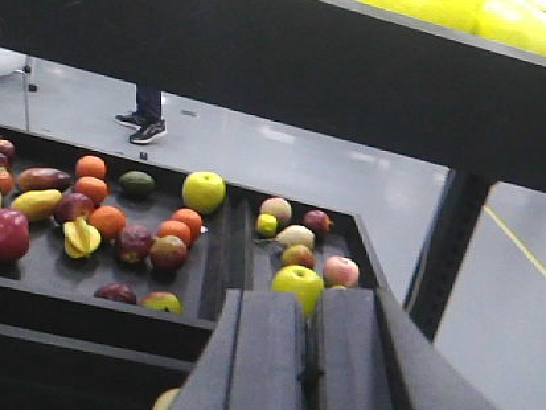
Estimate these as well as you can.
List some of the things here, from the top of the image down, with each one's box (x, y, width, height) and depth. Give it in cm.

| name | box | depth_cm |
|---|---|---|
| orange fruit | [75, 155, 32, 25] | 163.2 |
| green apple | [182, 171, 44, 43] | 165.1 |
| orange fruit | [74, 176, 34, 29] | 153.0 |
| orange fruit | [87, 205, 40, 34] | 137.5 |
| orange fruit | [171, 208, 33, 33] | 147.7 |
| orange fruit | [157, 218, 35, 28] | 140.7 |
| green apple | [271, 265, 53, 52] | 128.0 |

